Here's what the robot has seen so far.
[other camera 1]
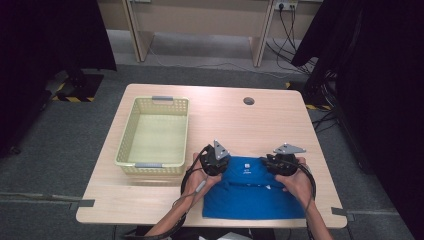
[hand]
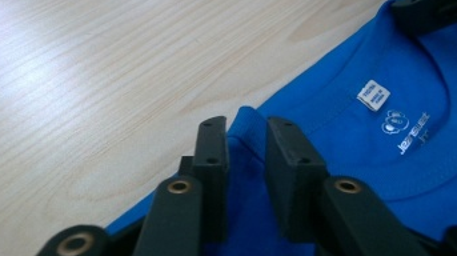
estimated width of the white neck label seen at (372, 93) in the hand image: 0.013 m
